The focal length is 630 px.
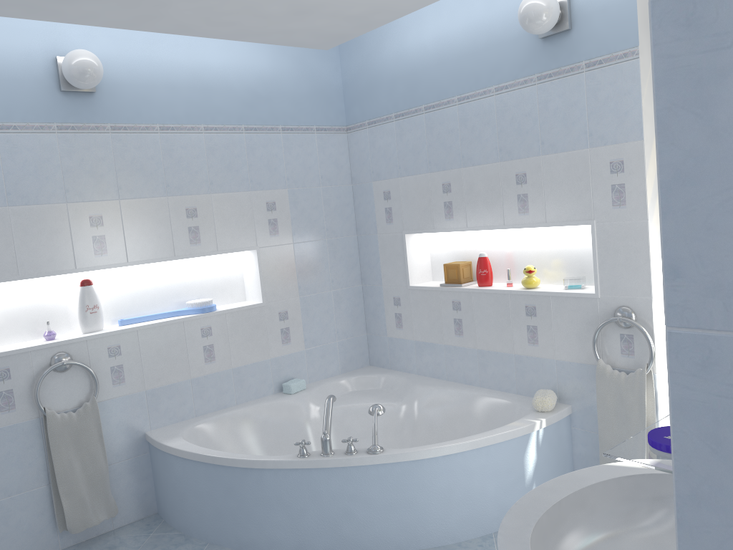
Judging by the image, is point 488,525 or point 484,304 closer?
point 488,525

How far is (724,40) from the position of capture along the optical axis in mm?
583

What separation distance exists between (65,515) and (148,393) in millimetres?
674

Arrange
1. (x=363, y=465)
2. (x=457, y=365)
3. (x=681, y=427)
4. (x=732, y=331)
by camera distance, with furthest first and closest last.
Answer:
1. (x=457, y=365)
2. (x=363, y=465)
3. (x=681, y=427)
4. (x=732, y=331)

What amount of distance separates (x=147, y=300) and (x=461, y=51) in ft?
7.11

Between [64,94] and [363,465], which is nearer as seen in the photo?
[363,465]

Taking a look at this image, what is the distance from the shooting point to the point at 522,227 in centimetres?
318

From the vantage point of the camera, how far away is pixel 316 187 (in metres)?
4.00

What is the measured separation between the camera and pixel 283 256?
3856 millimetres

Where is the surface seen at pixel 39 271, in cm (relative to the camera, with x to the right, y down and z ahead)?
(-155, -2, 300)

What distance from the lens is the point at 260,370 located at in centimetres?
377

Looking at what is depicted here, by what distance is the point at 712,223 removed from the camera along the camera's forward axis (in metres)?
0.61

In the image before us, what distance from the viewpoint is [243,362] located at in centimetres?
369

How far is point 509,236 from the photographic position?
3491mm

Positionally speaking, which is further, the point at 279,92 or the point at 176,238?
the point at 279,92

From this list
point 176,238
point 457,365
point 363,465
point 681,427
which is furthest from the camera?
point 457,365

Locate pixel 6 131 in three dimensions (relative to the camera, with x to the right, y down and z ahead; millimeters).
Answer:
(-1649, -658, 2911)

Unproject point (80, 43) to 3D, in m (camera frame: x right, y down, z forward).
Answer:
(-1.40, -1.13, 3.11)

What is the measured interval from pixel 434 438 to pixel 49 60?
275 centimetres

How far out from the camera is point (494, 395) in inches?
134

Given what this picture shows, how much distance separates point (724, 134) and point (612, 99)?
2.34 metres

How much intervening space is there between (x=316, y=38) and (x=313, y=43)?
9cm

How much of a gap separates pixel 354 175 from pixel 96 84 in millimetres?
1677
